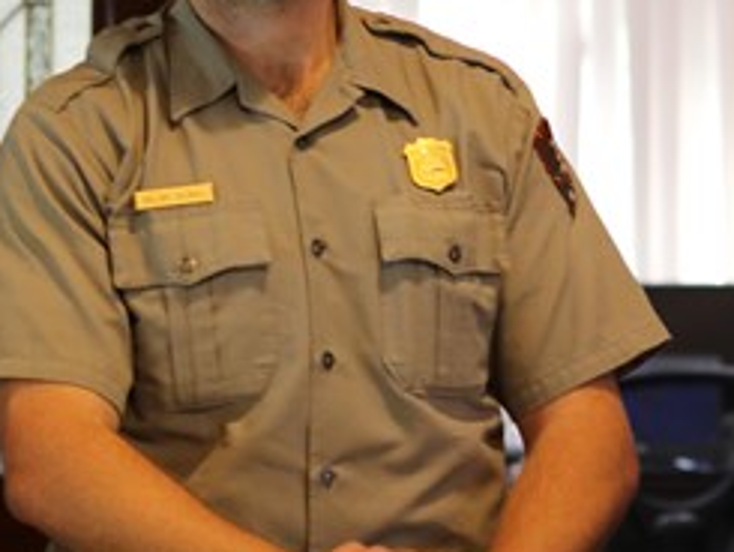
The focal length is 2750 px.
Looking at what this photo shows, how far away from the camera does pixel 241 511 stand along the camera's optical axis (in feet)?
7.84

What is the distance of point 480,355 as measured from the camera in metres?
2.47

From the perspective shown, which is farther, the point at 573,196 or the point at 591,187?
the point at 591,187

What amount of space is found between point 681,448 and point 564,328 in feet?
12.2

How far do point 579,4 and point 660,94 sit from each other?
444 mm

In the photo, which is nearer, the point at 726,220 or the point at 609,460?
the point at 609,460

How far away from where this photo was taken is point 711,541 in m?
6.12

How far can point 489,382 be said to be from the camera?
2.55 meters

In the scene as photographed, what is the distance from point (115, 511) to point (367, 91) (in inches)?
19.1

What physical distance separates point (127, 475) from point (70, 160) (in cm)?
31

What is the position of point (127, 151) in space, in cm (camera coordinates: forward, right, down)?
(242, -21, -11)

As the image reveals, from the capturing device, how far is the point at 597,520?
241 centimetres

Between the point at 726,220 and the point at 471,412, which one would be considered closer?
the point at 471,412

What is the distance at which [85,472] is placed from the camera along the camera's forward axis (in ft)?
7.37

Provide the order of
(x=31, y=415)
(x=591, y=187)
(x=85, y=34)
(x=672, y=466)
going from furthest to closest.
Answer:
1. (x=591, y=187)
2. (x=672, y=466)
3. (x=85, y=34)
4. (x=31, y=415)

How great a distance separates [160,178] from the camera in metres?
2.41

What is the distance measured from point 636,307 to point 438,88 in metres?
0.27

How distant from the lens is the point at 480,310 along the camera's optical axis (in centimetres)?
247

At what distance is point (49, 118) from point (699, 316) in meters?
4.84

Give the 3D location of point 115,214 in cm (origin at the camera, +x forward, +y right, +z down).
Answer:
(240, -22, -5)

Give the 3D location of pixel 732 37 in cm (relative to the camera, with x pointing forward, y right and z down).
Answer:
(1004, 134, -87)

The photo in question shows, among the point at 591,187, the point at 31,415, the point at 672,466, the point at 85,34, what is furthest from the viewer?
the point at 591,187

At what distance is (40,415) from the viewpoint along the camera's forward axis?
2293 mm
